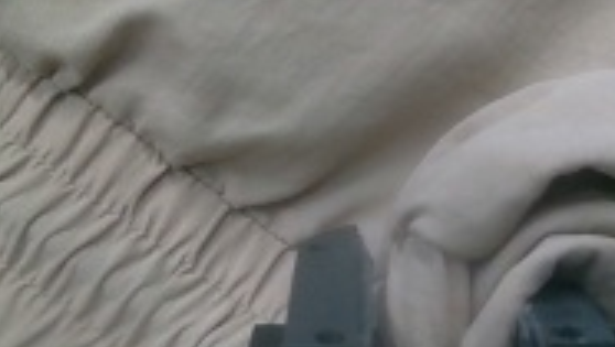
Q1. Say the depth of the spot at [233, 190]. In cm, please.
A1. 17.1

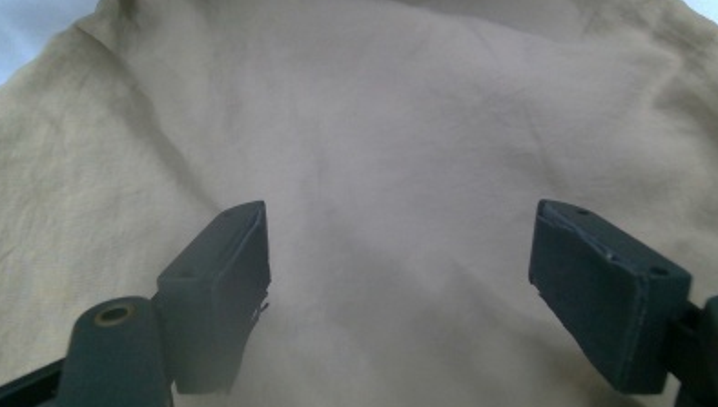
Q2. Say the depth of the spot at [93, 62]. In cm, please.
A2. 18.2

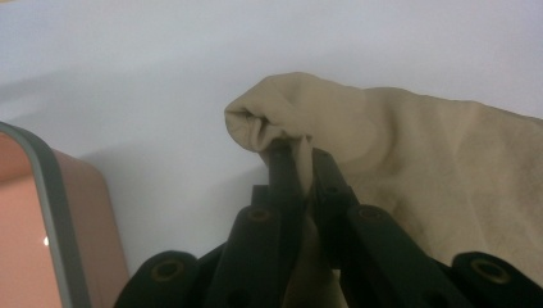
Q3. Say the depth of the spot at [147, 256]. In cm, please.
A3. 22.4

